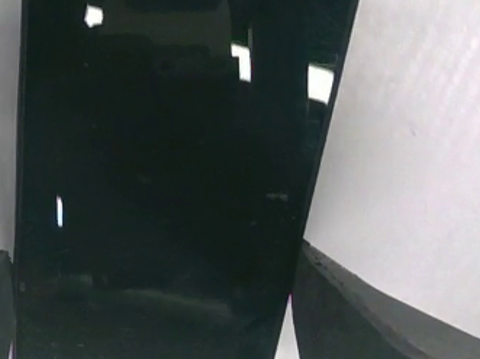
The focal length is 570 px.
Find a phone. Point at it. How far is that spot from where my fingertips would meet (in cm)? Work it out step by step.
Where the fingertips would meet: pixel (154, 259), depth ≈ 14.9 cm
Phone: pixel (189, 25), depth ≈ 12.2 cm
Ahead = object depth - fingertip depth = 12.2 - 14.9 = -2.7 cm
Right of the fingertips ≈ 0.8 cm
Down from the fingertips ≈ -5.4 cm
Distance = sqrt(ahead^2 + right^2 + down^2) = sqrt((-2.7)^2 + 0.8^2 + (-5.4)^2) = 6.1 cm
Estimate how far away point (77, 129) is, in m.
0.131
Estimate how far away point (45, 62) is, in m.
0.125
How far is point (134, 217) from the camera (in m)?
0.139
